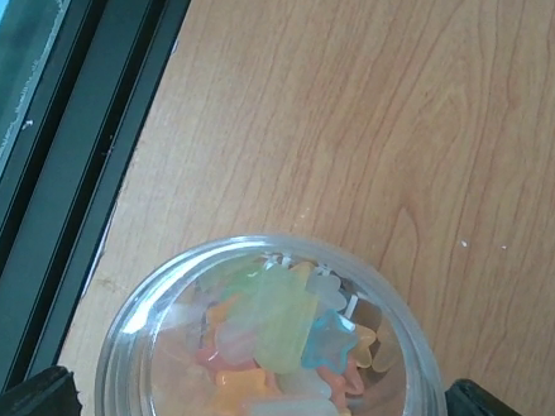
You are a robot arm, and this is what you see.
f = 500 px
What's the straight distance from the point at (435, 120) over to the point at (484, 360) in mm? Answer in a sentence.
The distance from the point at (435, 120) to the point at (484, 360) is 106 mm.
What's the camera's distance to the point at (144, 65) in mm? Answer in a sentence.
The distance from the camera to the point at (144, 65) is 242 mm.
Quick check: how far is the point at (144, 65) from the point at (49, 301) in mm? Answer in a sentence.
The distance of the point at (144, 65) from the point at (49, 301) is about 122 mm.
